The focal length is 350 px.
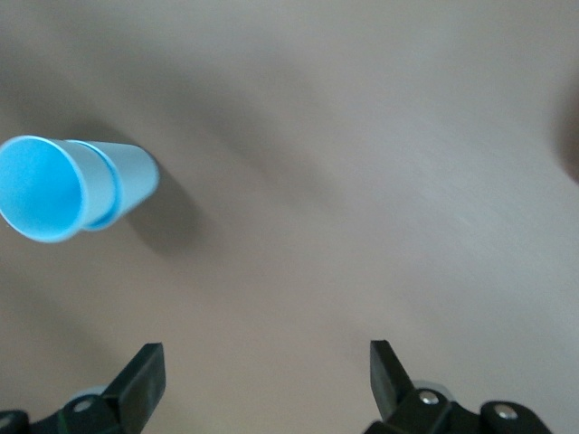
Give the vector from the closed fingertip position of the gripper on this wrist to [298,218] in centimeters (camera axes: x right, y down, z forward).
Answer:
(1.7, -6.0, 18.7)

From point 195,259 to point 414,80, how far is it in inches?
10.94

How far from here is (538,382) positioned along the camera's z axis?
364 mm

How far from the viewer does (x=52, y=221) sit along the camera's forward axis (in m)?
0.27

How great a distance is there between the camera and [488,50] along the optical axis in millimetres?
290

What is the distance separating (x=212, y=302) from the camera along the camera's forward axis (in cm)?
38.9

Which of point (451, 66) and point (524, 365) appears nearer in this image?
point (451, 66)

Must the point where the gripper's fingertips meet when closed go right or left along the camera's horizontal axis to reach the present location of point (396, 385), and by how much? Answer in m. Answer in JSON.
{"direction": "right", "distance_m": 0.045}

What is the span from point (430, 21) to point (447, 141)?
0.10 m

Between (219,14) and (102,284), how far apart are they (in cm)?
31.4

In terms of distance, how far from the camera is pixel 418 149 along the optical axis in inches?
12.55

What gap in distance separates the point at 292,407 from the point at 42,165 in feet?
1.18

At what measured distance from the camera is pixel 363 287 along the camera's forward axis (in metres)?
0.36

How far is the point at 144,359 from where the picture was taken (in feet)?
0.43

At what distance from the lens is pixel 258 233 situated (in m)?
0.36

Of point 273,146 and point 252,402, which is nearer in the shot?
point 273,146

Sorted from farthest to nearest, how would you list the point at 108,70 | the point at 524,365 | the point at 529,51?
the point at 524,365 > the point at 108,70 > the point at 529,51

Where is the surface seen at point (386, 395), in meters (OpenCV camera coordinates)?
(0.034, 0.063, 0.123)

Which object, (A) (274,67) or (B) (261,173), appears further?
(B) (261,173)

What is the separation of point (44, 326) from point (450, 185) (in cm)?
49.3

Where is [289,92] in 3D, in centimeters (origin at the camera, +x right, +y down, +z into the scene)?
(-0.3, -11.5, 32.0)

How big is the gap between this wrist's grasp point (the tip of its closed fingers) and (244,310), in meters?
0.23

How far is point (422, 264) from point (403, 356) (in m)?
0.11

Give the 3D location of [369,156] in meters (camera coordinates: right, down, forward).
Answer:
(0.072, -0.057, 0.326)

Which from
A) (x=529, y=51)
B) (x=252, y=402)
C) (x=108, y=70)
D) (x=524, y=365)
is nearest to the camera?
(x=529, y=51)

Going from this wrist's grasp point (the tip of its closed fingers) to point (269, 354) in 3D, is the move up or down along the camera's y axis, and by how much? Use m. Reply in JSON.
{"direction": "down", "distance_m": 0.095}

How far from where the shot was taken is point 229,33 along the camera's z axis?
0.31 m
